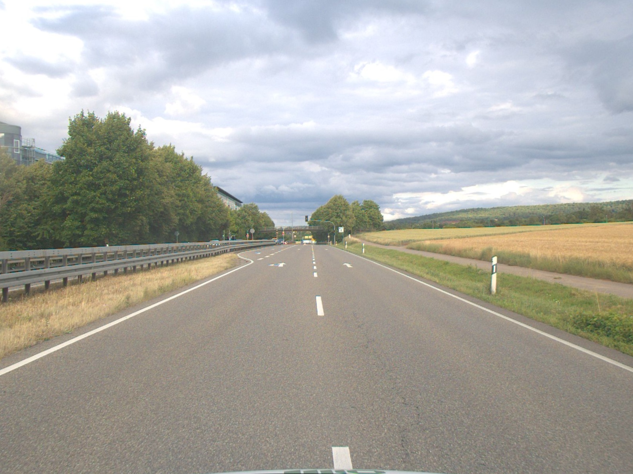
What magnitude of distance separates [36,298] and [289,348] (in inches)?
414

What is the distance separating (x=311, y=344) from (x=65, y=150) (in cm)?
5397

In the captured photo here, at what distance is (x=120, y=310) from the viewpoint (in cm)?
1269

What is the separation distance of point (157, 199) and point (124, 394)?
2536 inches

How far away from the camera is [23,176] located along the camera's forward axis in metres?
67.3

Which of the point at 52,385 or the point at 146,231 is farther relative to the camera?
the point at 146,231

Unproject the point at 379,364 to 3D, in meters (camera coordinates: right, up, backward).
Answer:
(0.75, -1.45, -7.65)

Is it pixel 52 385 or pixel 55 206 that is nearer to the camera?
pixel 52 385

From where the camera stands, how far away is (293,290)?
1807 cm

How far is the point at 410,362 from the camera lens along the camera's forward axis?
7.78m

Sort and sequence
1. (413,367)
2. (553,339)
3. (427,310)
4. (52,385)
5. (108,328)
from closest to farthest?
(52,385) < (413,367) < (553,339) < (108,328) < (427,310)

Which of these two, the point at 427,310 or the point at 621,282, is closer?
the point at 427,310

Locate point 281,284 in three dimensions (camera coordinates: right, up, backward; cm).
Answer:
(-110, -141, -1992)

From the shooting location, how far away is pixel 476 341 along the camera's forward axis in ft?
30.8

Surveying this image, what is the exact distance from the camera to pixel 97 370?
280 inches

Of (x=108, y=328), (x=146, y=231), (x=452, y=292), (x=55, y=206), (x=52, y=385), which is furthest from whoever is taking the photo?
(x=146, y=231)

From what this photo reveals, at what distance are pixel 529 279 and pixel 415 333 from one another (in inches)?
788

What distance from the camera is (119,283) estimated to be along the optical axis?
20.3m

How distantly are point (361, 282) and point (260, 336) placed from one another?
37.9 feet

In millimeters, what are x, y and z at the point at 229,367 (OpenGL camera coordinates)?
(-1014, -1454, -7454)

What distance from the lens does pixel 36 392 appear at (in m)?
6.12

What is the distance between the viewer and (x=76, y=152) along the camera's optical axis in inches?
2336

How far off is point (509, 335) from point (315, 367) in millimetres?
4043
